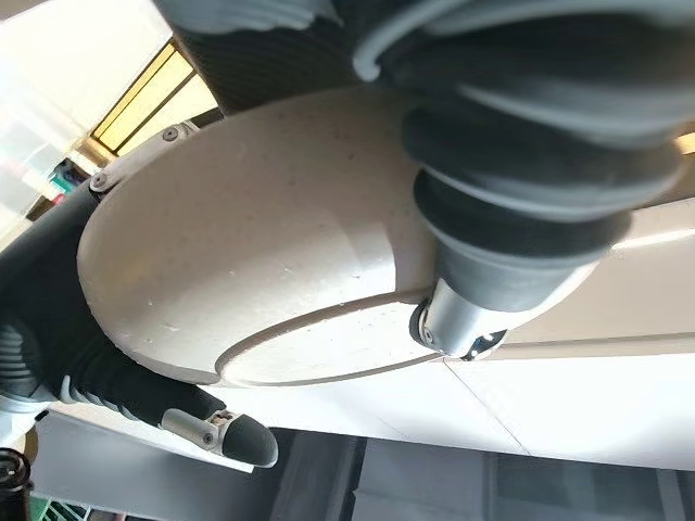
Which is closer to the camera if you compare the point at [588, 156] and the point at [304, 110]? Answer in JSON.
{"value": "point at [588, 156]"}
How much distance separates the camera from the point at [300, 224] (meters)? A rough figure will do. Answer in JSON.
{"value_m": 0.09}
When you look at this picture and think about how far things are from the camera, which would you say is nearer, the point at [202, 138] or the point at [38, 386]? Answer in JSON.
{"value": "point at [202, 138]"}
Estimate the distance from the camera to the point at [501, 206]. (Unit: meters) A rough figure will do. Answer in JSON.
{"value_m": 0.06}
what's the real distance the point at [38, 386] to the point at [588, 156]
(Unit: meters) A rough figure will do. Answer in JSON.
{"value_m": 0.22}
Depth of the point at [124, 279] from the viewer (meters)? A rough figure will do. Answer in JSON.
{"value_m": 0.10}
